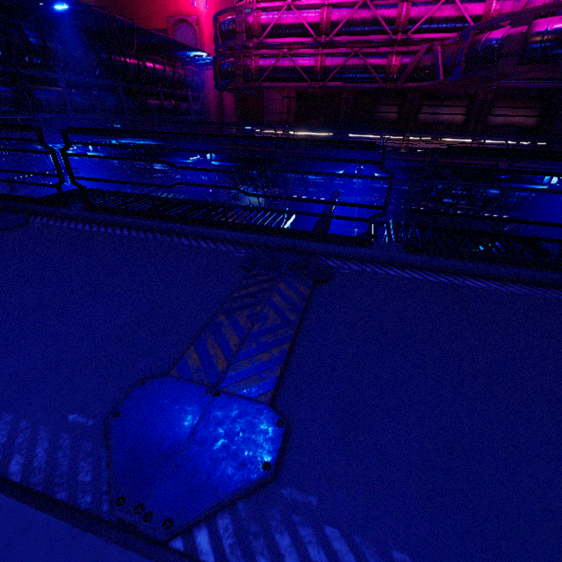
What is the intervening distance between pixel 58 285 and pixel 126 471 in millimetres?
2440

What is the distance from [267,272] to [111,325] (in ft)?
5.50

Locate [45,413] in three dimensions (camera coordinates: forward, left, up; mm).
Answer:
(1767, 1482, -831)

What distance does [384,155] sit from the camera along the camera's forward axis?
130 inches

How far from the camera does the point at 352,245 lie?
386cm

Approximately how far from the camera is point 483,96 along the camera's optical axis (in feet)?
68.6

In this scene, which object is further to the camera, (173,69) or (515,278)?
(173,69)

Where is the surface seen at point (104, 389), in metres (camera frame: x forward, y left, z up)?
(1.93, 1.21, -0.74)

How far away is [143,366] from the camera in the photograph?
2109 mm

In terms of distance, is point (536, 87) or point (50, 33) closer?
point (50, 33)

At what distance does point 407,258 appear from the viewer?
3643mm

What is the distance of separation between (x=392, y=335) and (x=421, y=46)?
23.1m

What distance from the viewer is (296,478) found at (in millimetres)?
1488

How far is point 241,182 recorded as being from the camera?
18406 mm

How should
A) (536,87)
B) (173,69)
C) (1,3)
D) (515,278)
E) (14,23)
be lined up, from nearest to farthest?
1. (515,278)
2. (1,3)
3. (14,23)
4. (536,87)
5. (173,69)

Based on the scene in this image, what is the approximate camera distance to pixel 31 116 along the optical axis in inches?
648

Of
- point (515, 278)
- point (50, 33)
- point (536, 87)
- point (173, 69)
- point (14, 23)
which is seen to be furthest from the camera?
point (173, 69)

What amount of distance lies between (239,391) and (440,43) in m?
23.2

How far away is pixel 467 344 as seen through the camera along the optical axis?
7.93ft

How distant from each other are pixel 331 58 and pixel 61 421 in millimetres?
25151

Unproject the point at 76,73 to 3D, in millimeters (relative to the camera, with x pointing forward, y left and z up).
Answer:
(19922, 14474, 14724)

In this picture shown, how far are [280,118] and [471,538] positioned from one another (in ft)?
95.6

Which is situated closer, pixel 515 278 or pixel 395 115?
pixel 515 278
